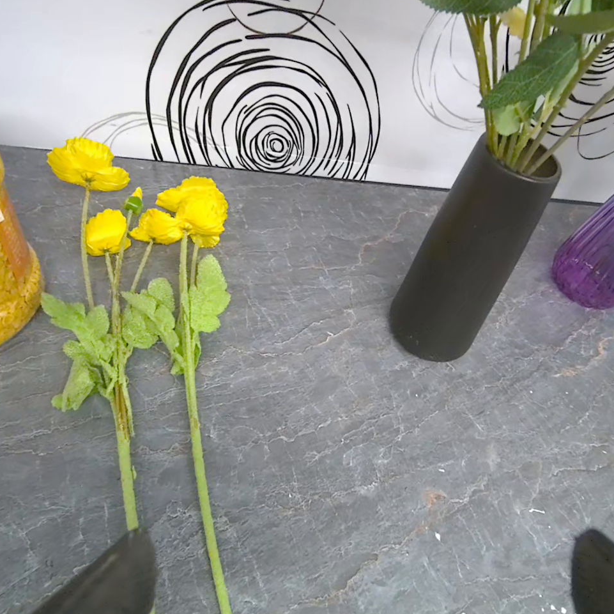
I'm aiming for the black vase: left or right from here?
right
how far till the fingertips are even with the black vase
[millimetres]
272
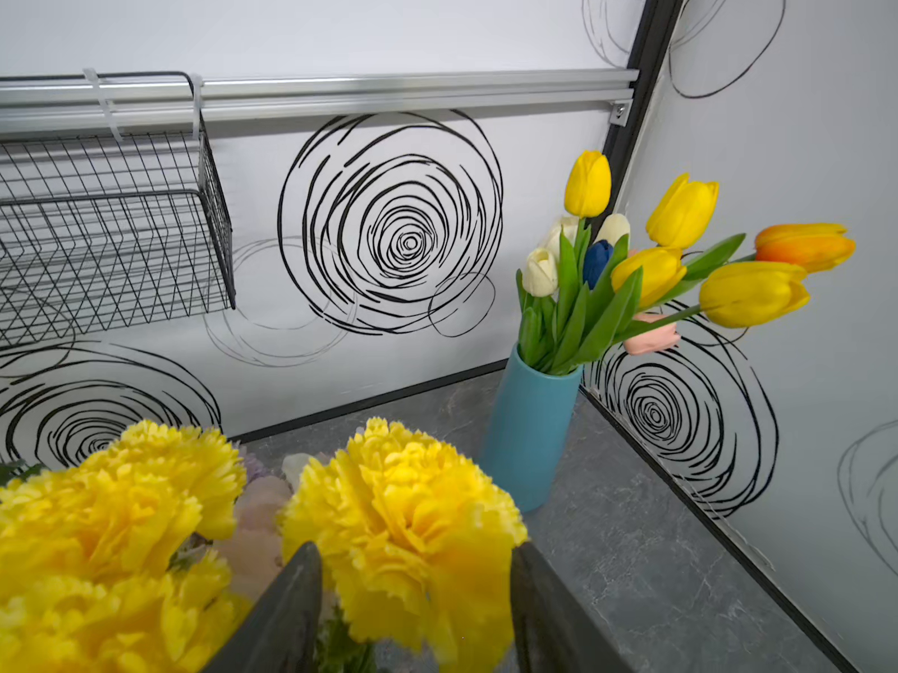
I'm aiming for the yellow tulip bud at pixel <677, 222>: left or right from here?
right
how far till the fingertips are even with the yellow tulip bud at pixel <677, 222>
[millimetres]
196
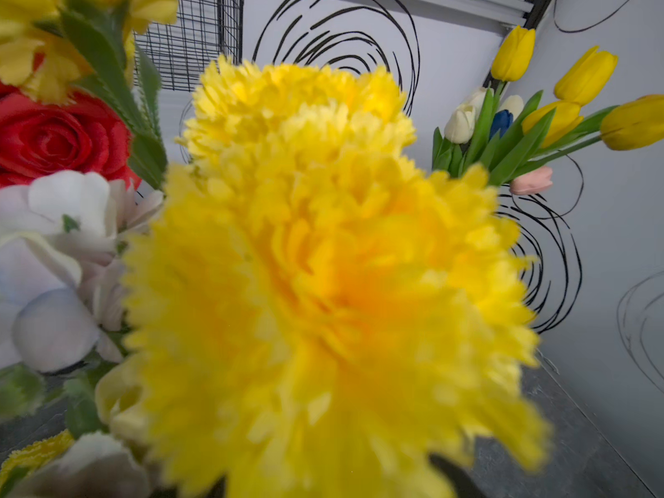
I'm aiming for the yellow tulip bud at pixel <583, 82>: left or right from here?
right
how far till the fingertips are even with the yellow tulip bud at pixel <583, 82>
[millimetres]
235
